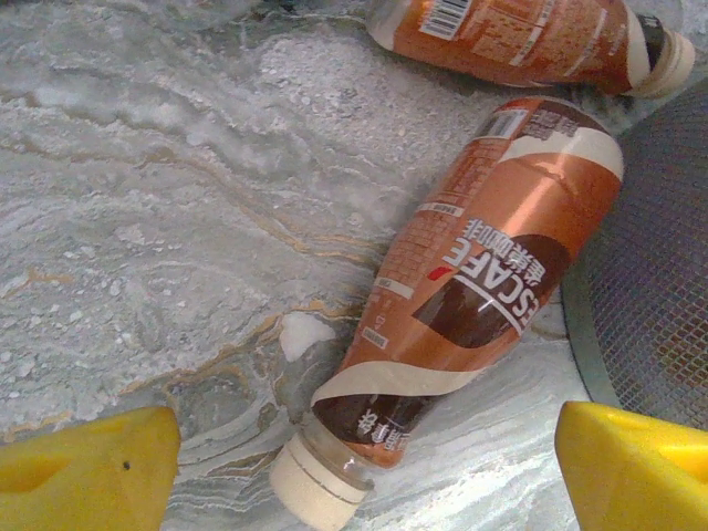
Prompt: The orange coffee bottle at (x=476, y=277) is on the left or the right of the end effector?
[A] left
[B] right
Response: B

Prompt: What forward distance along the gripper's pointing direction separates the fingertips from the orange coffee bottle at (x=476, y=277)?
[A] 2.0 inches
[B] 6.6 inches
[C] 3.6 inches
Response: A

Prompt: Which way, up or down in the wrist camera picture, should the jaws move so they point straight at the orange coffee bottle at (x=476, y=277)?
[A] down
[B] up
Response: B

